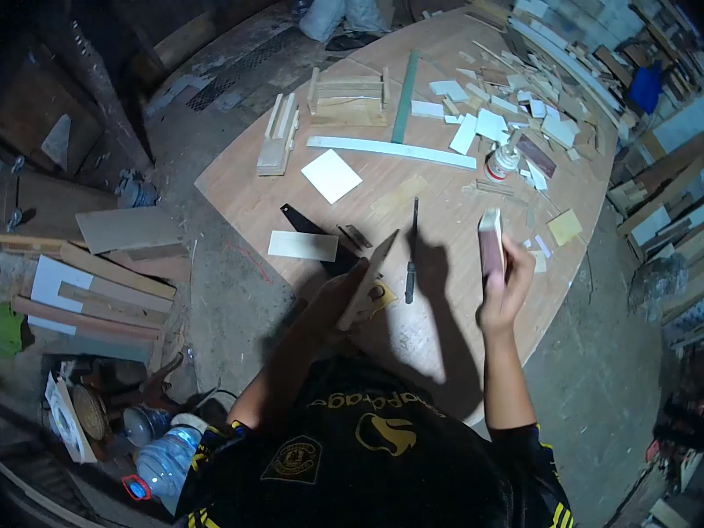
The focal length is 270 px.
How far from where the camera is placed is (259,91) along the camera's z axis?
1.79 m

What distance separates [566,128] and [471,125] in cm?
53.0

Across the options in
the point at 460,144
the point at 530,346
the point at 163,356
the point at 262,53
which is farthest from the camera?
the point at 262,53

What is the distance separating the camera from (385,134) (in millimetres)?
810

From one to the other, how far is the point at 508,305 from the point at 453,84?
960 millimetres

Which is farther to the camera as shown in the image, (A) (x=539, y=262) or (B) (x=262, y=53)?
(B) (x=262, y=53)

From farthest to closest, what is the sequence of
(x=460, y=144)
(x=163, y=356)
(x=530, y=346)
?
(x=163, y=356), (x=460, y=144), (x=530, y=346)

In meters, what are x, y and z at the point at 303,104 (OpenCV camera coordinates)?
(-0.177, -0.575, 0.840)

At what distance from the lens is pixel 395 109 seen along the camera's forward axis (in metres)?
0.83

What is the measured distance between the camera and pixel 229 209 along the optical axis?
0.79 m

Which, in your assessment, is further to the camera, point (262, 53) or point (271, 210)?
point (262, 53)

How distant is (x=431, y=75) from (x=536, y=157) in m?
0.52

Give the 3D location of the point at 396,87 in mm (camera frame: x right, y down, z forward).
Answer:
(163, -668, 858)

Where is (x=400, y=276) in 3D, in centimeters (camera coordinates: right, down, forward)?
(13.1, 3.2, 73.0)

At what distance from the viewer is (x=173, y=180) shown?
1.65 metres

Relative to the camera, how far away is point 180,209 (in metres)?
1.60

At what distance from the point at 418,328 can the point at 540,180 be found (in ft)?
2.27

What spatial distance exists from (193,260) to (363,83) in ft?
4.68

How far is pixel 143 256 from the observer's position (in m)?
1.35

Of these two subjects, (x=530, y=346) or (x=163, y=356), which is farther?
(x=163, y=356)

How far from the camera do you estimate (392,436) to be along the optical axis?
267 mm

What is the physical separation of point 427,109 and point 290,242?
0.66m

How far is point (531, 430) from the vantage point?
0.957 feet
